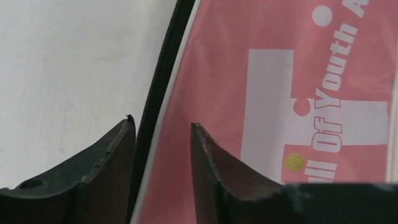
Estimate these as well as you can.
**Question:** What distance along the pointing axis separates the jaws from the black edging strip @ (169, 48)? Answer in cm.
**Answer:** roughly 8.5 cm

